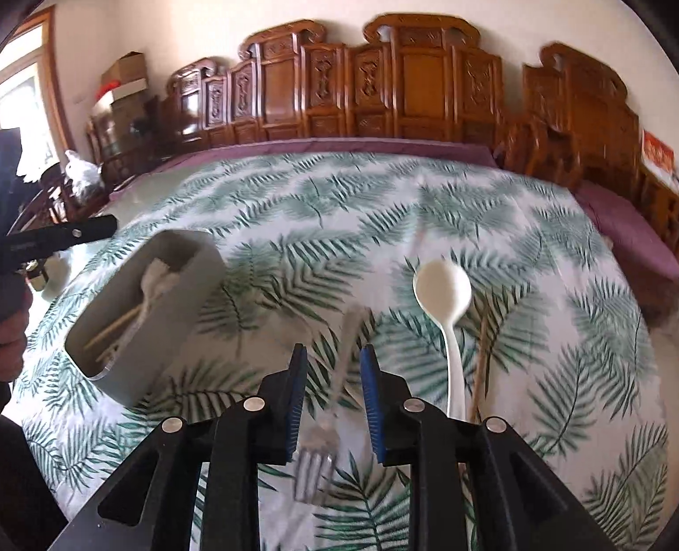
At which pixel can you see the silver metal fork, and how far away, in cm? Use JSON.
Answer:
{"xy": [323, 433], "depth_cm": 16.5}

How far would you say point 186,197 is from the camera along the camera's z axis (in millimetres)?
519

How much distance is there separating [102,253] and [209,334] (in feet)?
1.380

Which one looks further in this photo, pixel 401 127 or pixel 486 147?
pixel 401 127

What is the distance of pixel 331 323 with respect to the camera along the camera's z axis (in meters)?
0.238

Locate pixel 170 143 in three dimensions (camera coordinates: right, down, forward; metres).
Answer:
(-1.189, -0.956, 1.495)

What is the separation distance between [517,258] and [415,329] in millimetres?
175

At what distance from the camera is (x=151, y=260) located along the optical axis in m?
0.297

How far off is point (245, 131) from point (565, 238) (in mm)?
1507

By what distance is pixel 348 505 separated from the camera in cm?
12.5

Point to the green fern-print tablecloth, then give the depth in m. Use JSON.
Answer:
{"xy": [290, 202], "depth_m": 0.424}

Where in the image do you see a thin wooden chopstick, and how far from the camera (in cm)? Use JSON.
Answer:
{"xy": [481, 364], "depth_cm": 19.0}

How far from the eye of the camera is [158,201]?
54.5 centimetres

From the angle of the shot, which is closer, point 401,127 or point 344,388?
point 344,388

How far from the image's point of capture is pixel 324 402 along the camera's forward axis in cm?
18.3

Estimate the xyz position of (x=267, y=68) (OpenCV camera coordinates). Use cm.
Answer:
(-36.4, -108.4, 107.3)

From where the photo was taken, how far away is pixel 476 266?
10.85 inches

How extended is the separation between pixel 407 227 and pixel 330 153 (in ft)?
1.171

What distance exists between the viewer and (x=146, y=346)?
189mm

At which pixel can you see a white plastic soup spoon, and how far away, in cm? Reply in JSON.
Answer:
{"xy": [443, 293], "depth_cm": 23.4}

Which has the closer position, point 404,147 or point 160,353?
point 160,353
